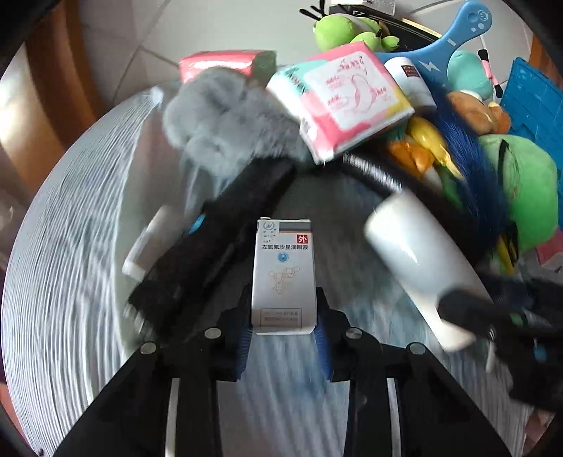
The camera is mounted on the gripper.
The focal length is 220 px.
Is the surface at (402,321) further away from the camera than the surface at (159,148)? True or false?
False.
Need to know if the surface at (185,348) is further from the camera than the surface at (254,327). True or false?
False.
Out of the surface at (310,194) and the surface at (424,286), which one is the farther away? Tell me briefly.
My answer is the surface at (310,194).
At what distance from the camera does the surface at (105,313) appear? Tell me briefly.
0.114 meters or so.
